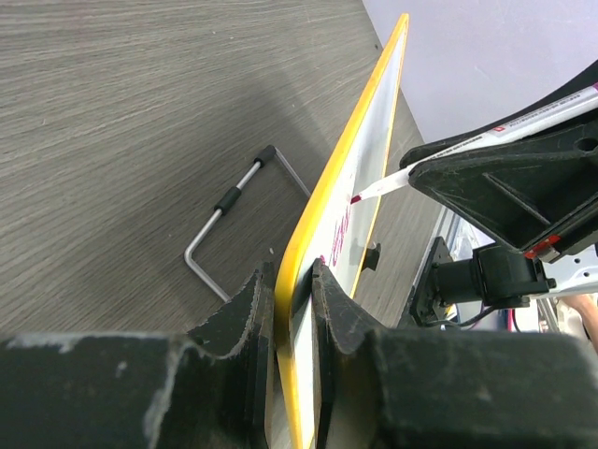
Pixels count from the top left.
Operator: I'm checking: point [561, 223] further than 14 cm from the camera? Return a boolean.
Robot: True
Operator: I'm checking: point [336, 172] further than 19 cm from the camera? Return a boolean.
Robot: False
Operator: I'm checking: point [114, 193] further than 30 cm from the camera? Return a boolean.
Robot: False
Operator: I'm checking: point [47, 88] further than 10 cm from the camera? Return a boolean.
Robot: True
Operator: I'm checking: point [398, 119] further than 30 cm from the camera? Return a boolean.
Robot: True
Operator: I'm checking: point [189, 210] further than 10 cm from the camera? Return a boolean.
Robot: True
